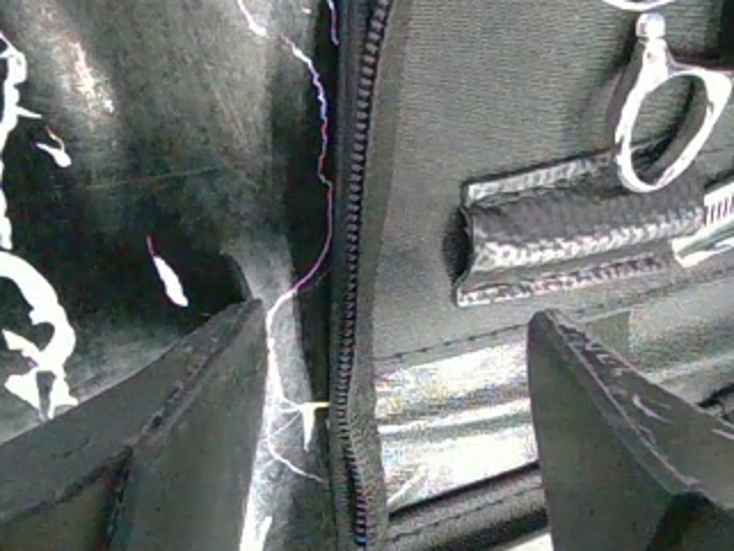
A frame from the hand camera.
Q1. the camera and pixel <520, 152> less than 10 inches apart? Answer yes or no.
A1. Yes

Q2. depth of pixel <165, 138>
A2. 5.3 inches

Q3. Please compute the straight-line distance between pixel <650, 284> and pixel <442, 282>.
A3. 2.1 inches

